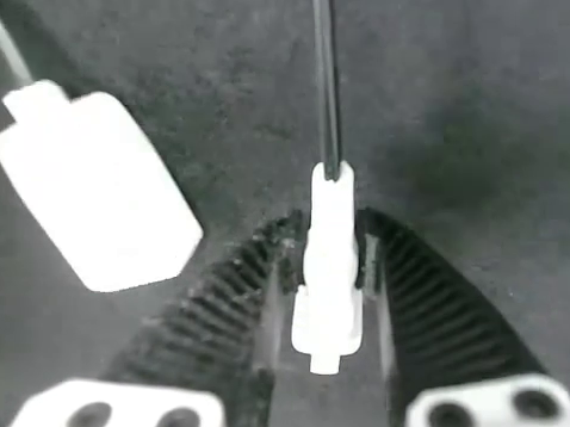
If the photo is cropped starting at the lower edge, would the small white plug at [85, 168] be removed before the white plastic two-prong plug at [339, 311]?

no

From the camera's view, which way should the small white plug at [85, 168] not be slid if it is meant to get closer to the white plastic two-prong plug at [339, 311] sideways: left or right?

left

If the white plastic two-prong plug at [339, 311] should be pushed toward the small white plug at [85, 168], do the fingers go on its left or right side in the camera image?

right

